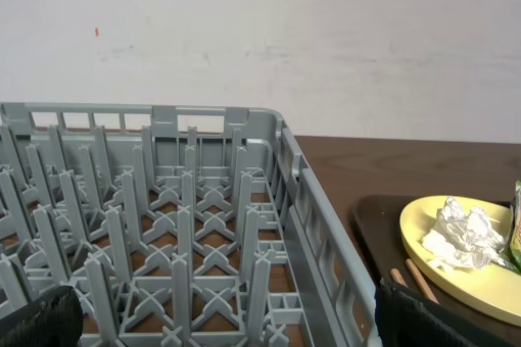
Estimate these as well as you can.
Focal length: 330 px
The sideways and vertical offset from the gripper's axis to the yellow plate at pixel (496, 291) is 255 millimetres right and 154 millimetres down.
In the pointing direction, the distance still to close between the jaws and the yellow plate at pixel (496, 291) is 163 millimetres.
